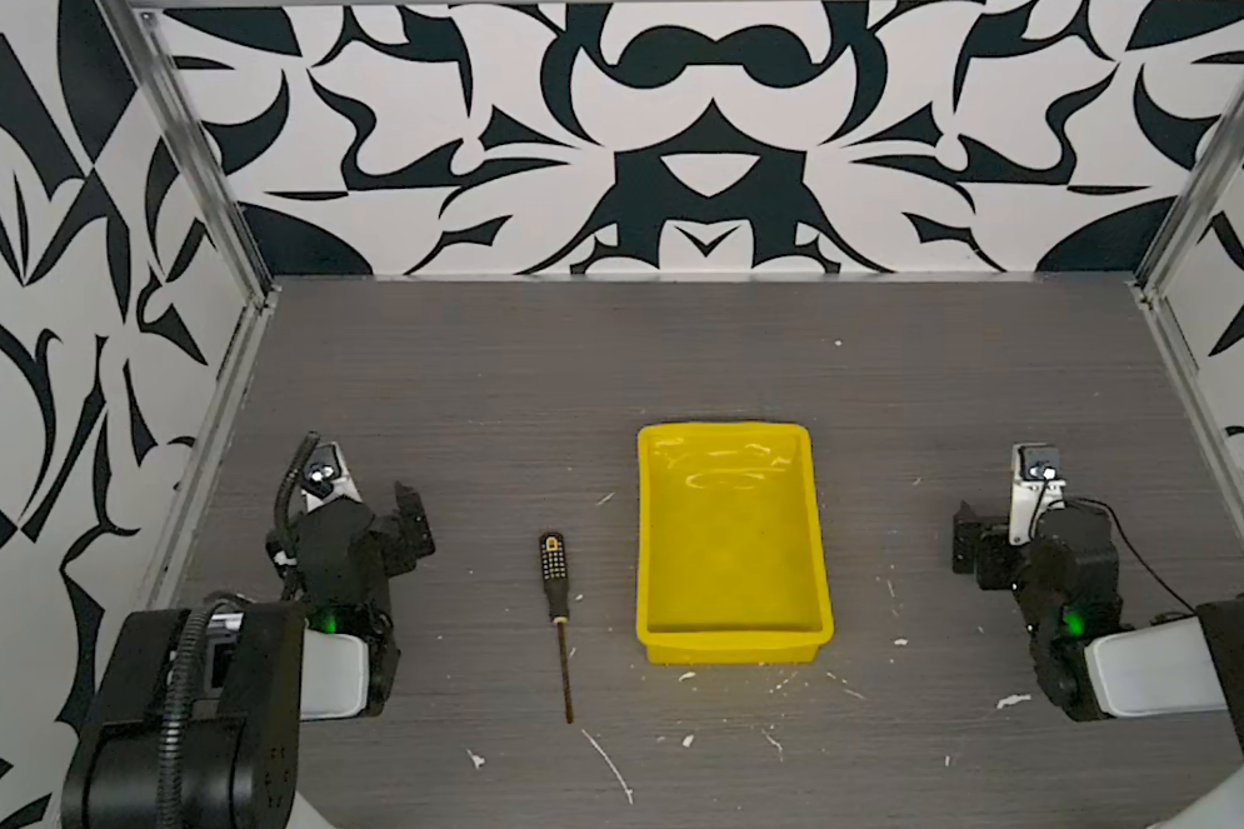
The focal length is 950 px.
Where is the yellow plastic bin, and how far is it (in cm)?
(732, 562), 97.1 cm
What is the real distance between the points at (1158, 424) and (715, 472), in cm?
54.9
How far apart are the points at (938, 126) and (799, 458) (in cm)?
44.2
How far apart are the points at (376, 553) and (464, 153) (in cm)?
55.0
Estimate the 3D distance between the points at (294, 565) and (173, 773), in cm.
29.9
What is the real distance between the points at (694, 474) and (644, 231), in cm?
34.4
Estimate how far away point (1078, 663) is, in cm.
71.3
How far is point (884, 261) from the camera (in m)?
1.27
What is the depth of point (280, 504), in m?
0.69
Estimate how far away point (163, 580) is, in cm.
102.6
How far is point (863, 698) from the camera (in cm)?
89.2
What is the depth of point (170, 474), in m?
1.09
